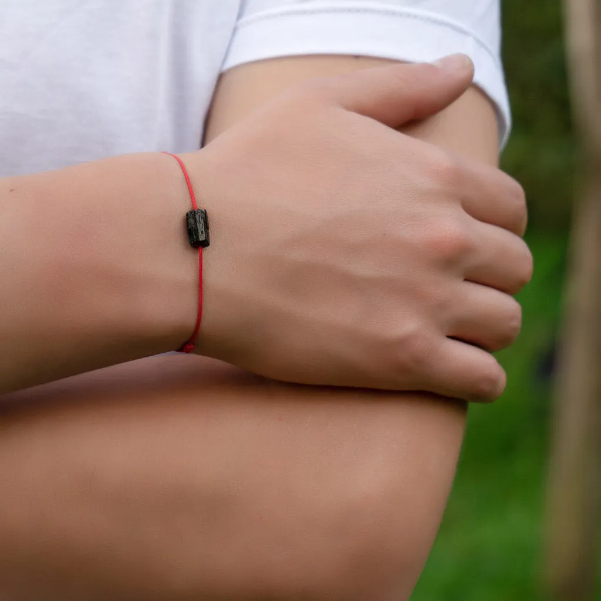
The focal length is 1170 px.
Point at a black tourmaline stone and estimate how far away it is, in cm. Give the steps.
Location: (198, 228)
Edges: (195, 208), (199, 246)
Apparent size = sqrt((199 - 195)^2 + (246 - 208)^2) = 38 px
Actual size: about 1.1 cm
Depth = focal length * actual size / apparent size = 1170 * 1.1 / 38 = 33.9 cm
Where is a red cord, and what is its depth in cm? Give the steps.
Location: (193, 203)
Edges: (175, 155), (193, 348)
Apparent size = sqrt((193 - 175)^2 + (348 - 155)^2) = 194 px
Actual size: about 6.0 cm
Depth = focal length * actual size / apparent size = 1170 * 6.0 / 194 = 36.2 cm
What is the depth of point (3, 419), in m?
0.357
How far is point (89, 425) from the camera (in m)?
0.356
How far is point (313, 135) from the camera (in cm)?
36.9
